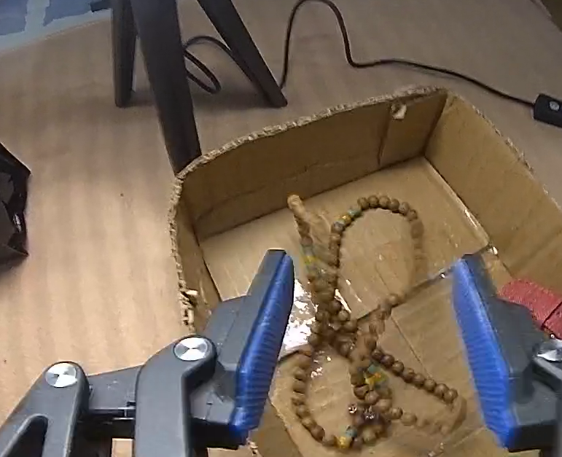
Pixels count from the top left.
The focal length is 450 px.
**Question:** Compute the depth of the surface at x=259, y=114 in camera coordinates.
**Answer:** 303 mm

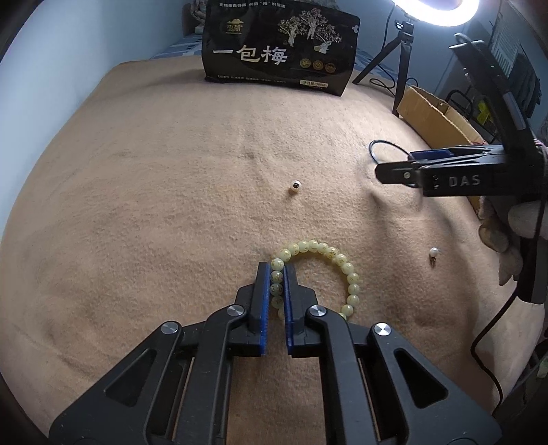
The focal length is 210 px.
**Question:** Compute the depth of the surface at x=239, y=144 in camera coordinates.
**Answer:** 188 mm

